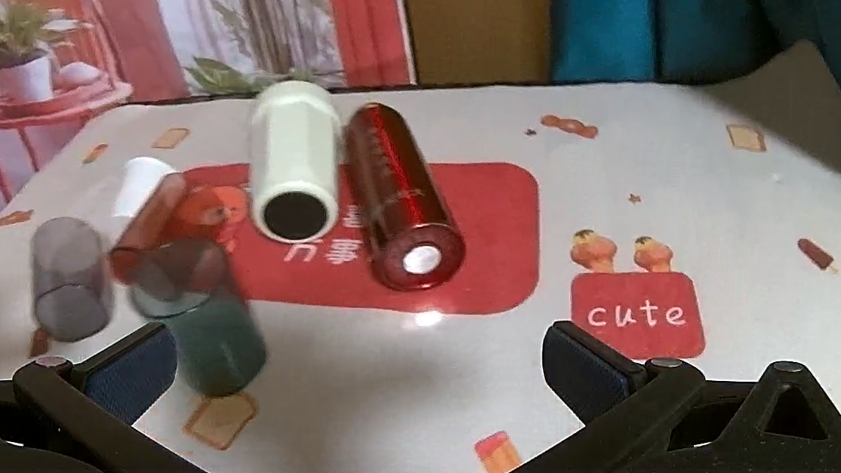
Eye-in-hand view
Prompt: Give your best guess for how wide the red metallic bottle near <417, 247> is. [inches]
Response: 2.3

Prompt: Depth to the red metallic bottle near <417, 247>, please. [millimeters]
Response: 372

